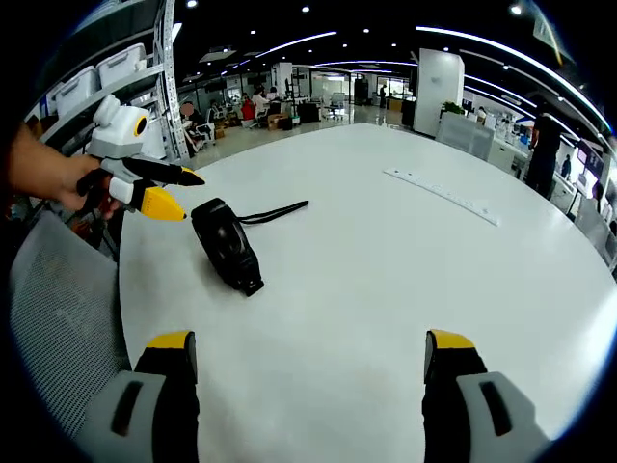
Estimate how far from the lens the spot at [284, 187] is. Roughly is fine.
Answer: about 39 cm
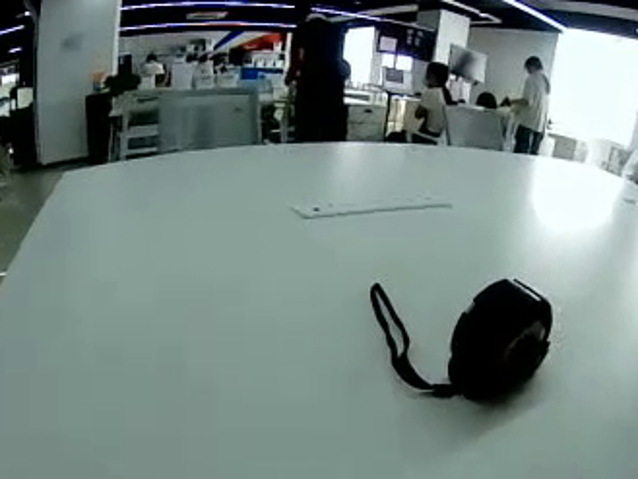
Estimate how far from the lens the spot at [563, 474] is. Roughly is fine.
Answer: about 21 cm
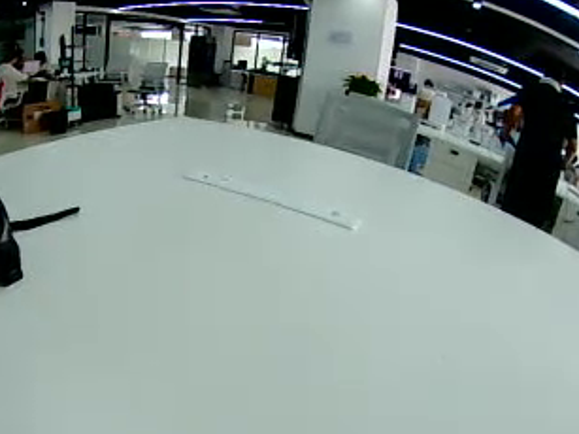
Estimate how far from the lens the spot at [219, 248] is. Roughly is fine.
Answer: about 45 cm
